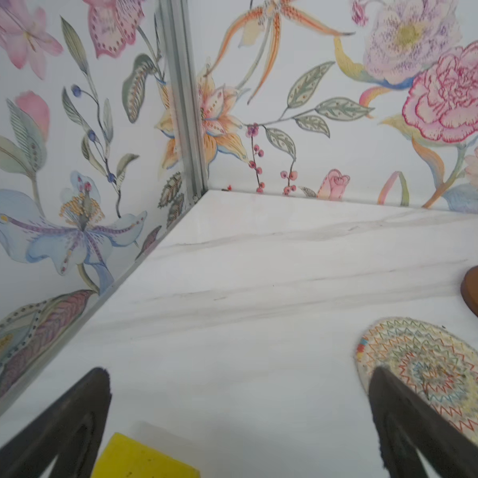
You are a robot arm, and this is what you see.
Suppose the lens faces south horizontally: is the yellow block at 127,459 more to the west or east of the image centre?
east
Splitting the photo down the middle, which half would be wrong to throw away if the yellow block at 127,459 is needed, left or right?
left
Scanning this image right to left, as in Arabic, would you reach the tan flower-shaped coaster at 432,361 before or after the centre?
before
